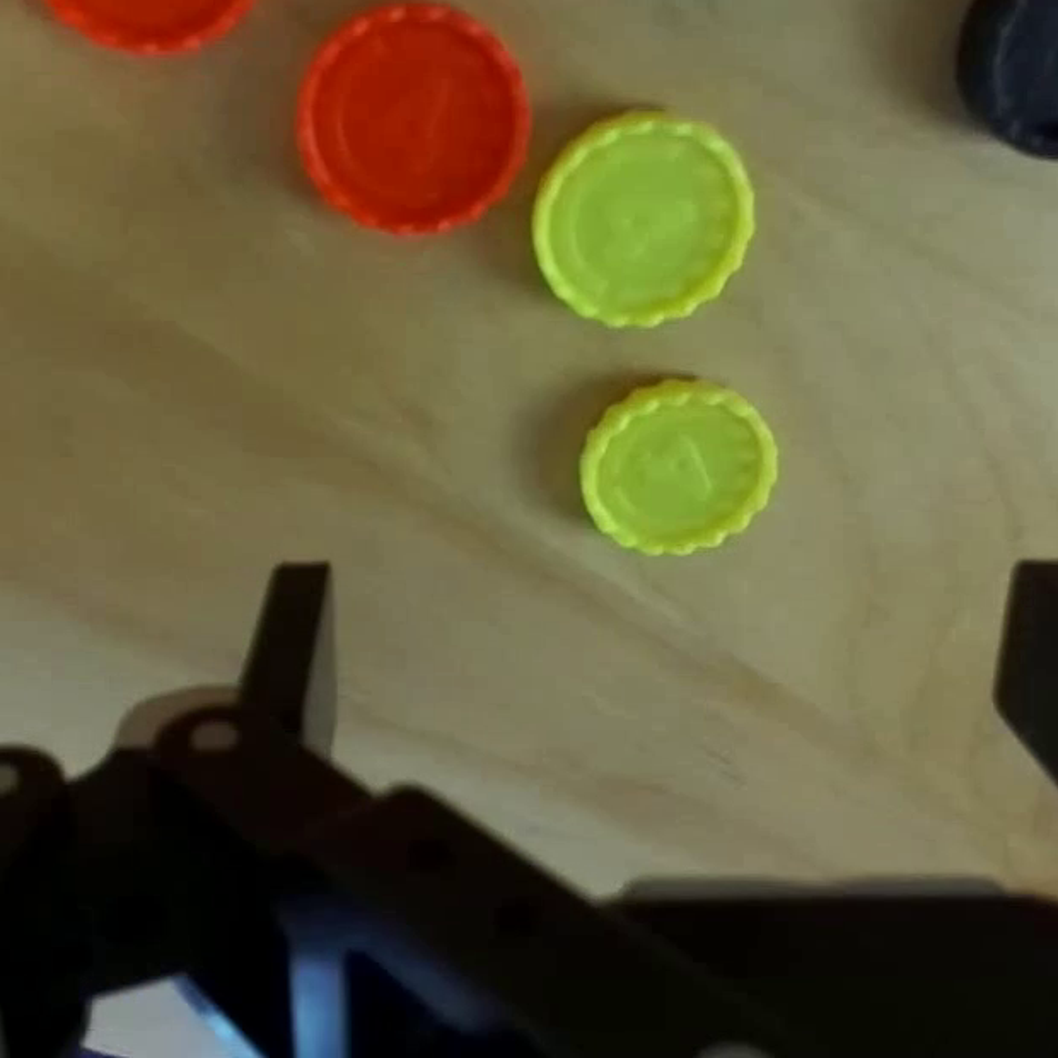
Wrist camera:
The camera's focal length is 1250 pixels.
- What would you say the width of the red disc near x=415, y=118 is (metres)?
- Roughly 0.03 metres.
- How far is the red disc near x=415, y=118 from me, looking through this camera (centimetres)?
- Roughly 17 centimetres.
